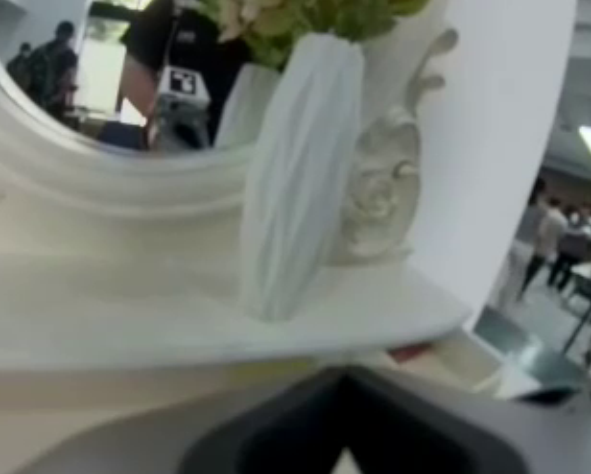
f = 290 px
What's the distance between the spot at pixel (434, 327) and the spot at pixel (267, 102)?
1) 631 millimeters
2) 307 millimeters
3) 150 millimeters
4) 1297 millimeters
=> 2
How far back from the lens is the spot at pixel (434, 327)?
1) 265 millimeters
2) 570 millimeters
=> 1
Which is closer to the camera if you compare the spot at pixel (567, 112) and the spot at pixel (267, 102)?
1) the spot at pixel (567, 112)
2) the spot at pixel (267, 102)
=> 2
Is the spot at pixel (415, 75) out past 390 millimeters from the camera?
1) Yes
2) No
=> 2
